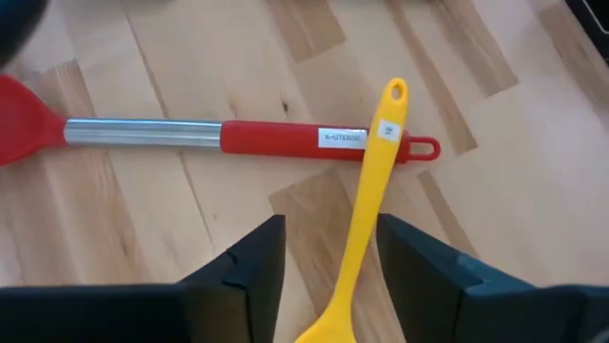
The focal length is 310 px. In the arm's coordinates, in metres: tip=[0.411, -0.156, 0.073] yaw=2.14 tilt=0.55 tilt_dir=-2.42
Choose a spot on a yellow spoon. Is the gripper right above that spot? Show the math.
Yellow spoon: at (363, 204)
Going straight down, the gripper lands at: (335, 231)
Error right in the image ~ 0.016 m
Error up in the image ~ 0.015 m
Image right, in the arm's axes = (cos(yaw), sin(yaw)) = (cos(2.14), sin(2.14)) = (-0.539, 0.842)
Image up, in the arm's axes = (-sin(yaw), cos(yaw)) = (-0.842, -0.539)
Move = error right * image right + error up * image up = 0.016 * (-0.539, 0.842) + 0.015 * (-0.842, -0.539) = (-0.021, 0.005) m
New position = tip + move = (0.411, -0.156) + (-0.021, 0.005) = (0.390, -0.151) m
Distance to move = sqrt((-0.021)**2 + 0.005**2) = 0.022 m
Lined up (within 0.02 m)? 0.022 >= 0.02, so no
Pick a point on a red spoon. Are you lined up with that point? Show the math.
Red spoon: at (286, 135)
Going straight down, the gripper lands at: (335, 231)
Error right in the image ~ -0.028 m
Error up in the image ~ 0.056 m
Image right, in the arm's axes = (cos(yaw), sin(yaw)) = (cos(2.14), sin(2.14)) = (-0.539, 0.842)
Image up, in the arm's axes = (-sin(yaw), cos(yaw)) = (-0.842, -0.539)
Move = error right * image right + error up * image up = -0.028 * (-0.539, 0.842) + 0.056 * (-0.842, -0.539) = (-0.032, -0.054) m
New position = tip + move = (0.411, -0.156) + (-0.032, -0.054) = (0.379, -0.210) m
Distance to move = sqrt((-0.032)**2 + (-0.054)**2) = 0.063 m
Lined up (within 0.02 m)? 0.063 >= 0.02, so no
